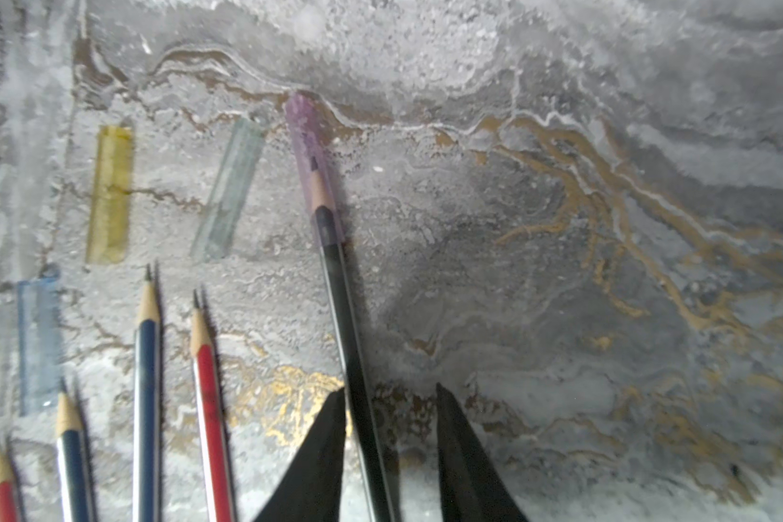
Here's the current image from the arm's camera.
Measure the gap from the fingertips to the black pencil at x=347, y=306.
3.3 cm
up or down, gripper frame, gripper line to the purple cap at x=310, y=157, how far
5.9 cm up
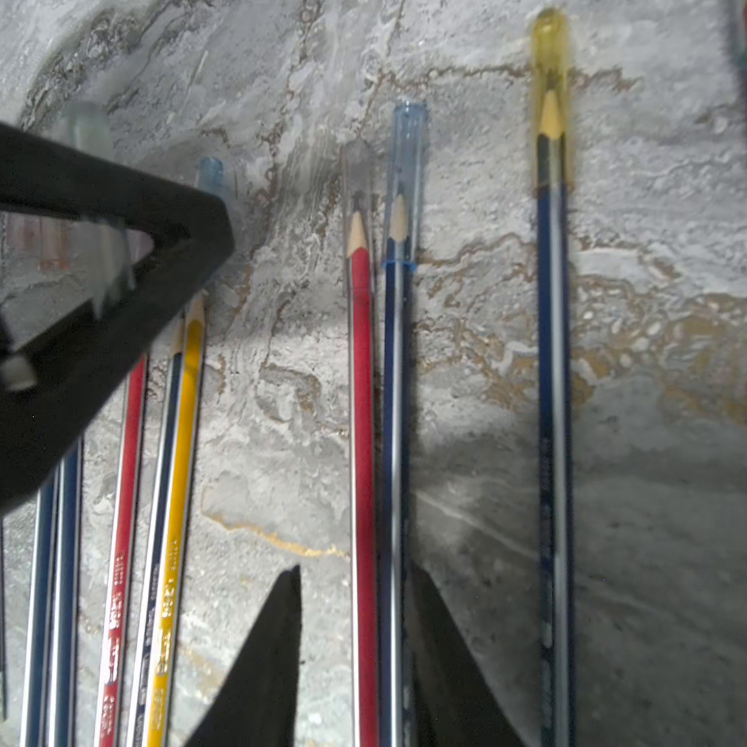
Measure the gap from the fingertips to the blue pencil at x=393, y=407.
4.7 cm
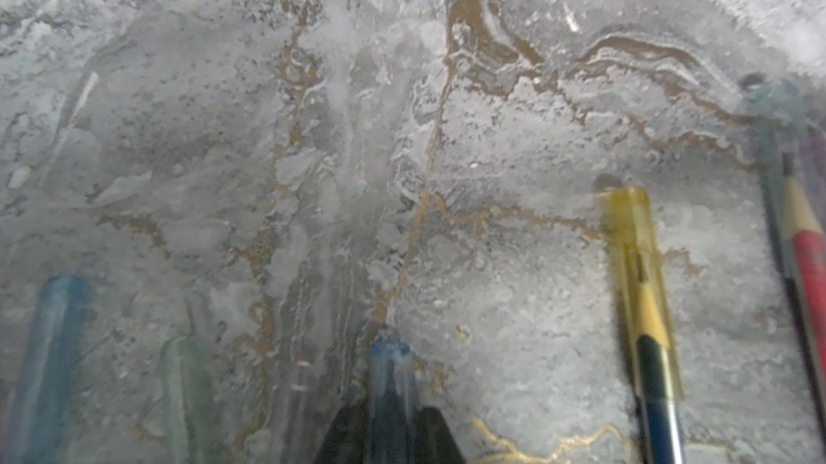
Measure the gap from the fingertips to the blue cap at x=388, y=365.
1.5 cm
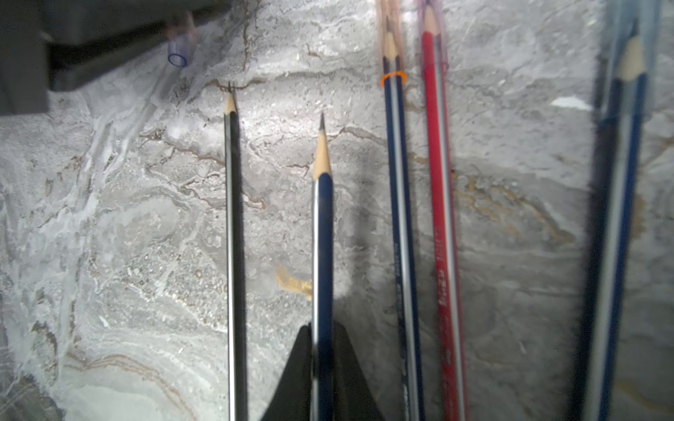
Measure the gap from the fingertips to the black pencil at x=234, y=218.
7.1 cm
